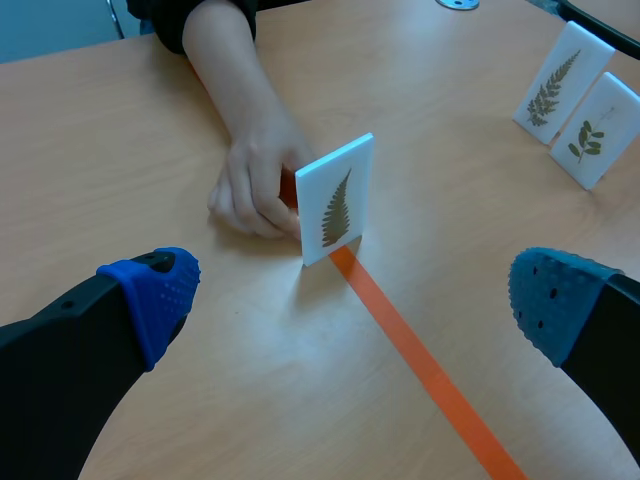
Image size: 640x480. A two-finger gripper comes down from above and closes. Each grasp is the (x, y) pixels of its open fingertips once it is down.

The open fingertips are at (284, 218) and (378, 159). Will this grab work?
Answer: Yes

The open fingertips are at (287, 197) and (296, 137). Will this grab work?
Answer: No

